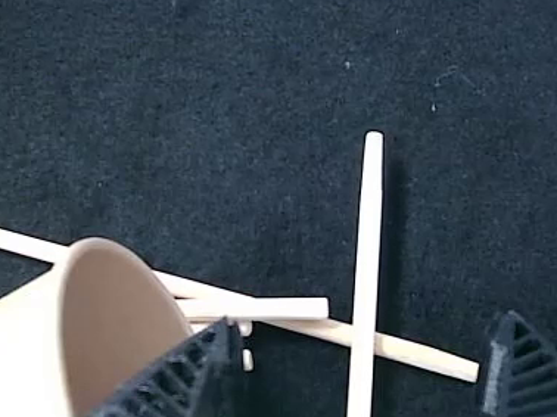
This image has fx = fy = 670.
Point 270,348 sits 18cm from the camera.
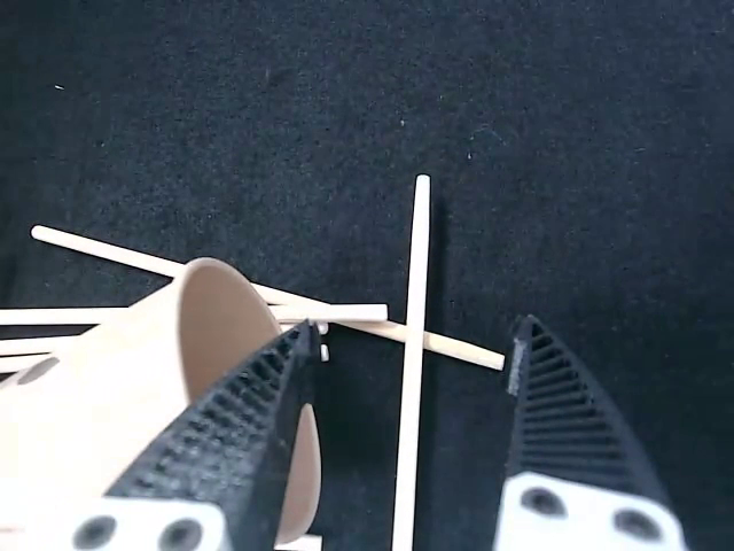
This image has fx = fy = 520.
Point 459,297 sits 18cm from the camera.
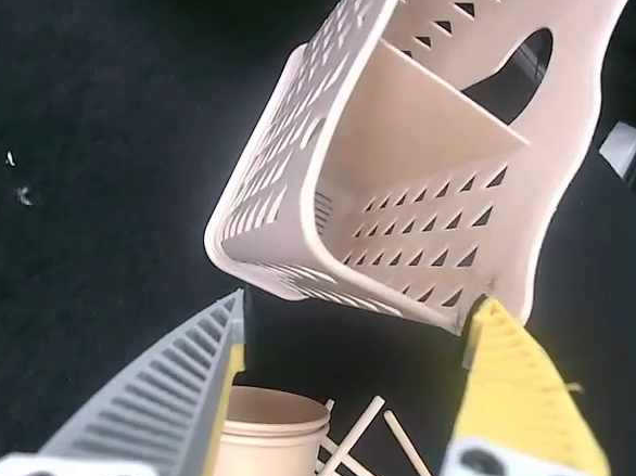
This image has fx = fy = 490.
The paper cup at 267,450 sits 21cm from the camera.
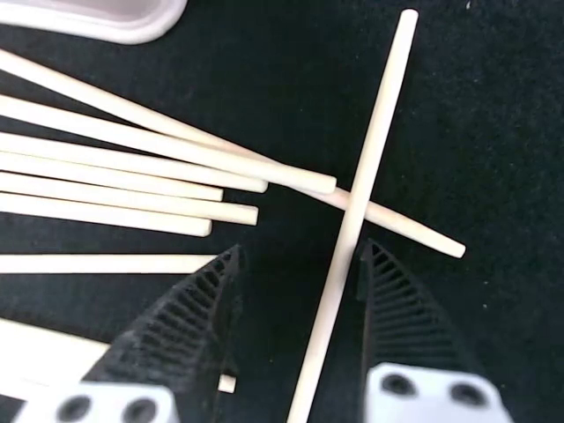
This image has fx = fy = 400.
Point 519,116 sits 12cm from the camera.
